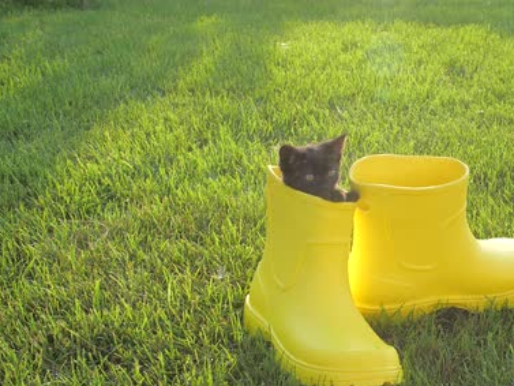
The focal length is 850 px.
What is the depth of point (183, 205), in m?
1.48
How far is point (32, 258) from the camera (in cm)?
129.8
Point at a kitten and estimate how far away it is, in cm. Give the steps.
Pixel: (315, 169)
Edge pixels: (280, 149), (359, 197)
Apparent size = √((359 − 280)² + (197 − 149)²) = 92 px
Actual size ≈ 11.3 cm
Distance = focal length × actual size / apparent size = 850 × 11.3 / 92 = 104.4 cm
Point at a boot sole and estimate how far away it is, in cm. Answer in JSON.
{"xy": [460, 302], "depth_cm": 117.3}
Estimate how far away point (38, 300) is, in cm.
118.3
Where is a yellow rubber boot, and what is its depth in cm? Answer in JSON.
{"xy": [315, 295], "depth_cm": 105.3}
